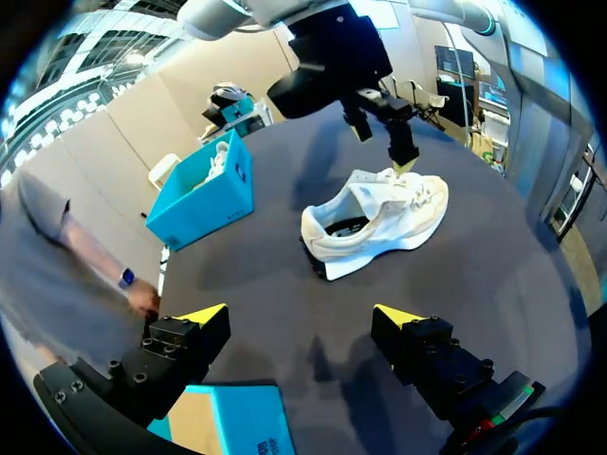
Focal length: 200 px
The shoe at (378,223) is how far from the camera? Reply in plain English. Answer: The depth of the shoe at (378,223) is 10.1 inches.
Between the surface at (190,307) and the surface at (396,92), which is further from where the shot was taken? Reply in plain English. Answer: In this photo, of the surface at (396,92) and the surface at (190,307), the more distant one is the surface at (396,92).
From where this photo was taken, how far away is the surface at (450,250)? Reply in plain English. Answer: The z-distance from the camera to the surface at (450,250) is 10.8 inches.
